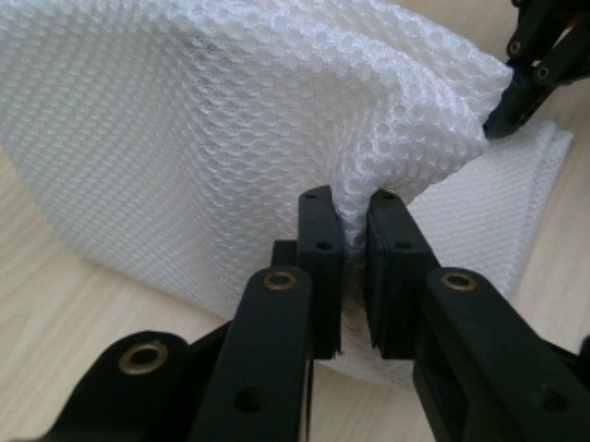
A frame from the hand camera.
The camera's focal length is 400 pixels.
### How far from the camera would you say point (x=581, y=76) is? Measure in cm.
16.5

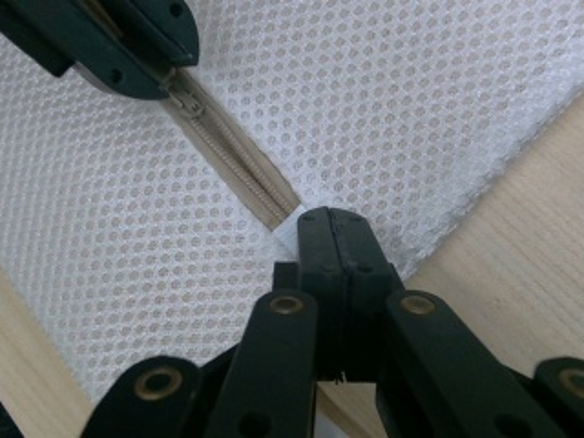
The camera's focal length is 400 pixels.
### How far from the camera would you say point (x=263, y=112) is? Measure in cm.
11.9

